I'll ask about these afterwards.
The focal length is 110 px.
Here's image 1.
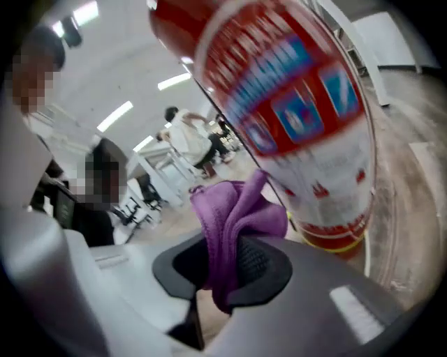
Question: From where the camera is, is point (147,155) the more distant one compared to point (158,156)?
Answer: Nope.

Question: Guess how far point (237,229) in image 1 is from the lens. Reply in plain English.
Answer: Looks like 9.3 cm.

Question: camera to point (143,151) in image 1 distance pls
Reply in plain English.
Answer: It's 105.8 cm away.

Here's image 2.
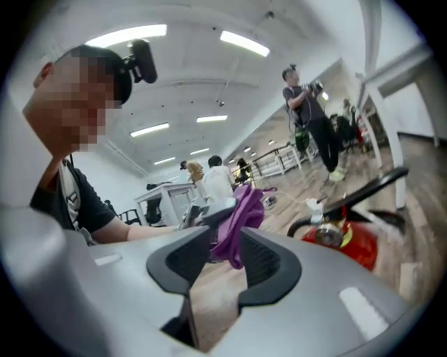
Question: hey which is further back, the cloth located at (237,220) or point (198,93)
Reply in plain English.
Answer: Point (198,93) sits farther back.

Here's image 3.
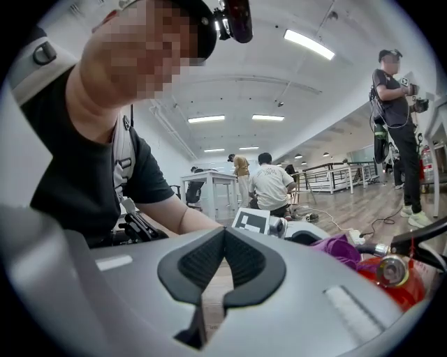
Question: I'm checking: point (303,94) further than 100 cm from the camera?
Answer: Yep.

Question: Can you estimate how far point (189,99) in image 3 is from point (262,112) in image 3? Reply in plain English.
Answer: It's about 294.6 cm.

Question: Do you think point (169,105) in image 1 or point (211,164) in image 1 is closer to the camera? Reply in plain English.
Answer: That's point (211,164) in image 1.

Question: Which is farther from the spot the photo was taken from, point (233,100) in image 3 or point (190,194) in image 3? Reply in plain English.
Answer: It would be point (233,100) in image 3.

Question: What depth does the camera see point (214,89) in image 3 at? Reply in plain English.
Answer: 272.2 cm.

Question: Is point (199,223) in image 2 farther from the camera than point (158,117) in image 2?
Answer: Nope.

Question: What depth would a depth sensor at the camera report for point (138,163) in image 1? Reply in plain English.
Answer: I'd say 105.4 cm.

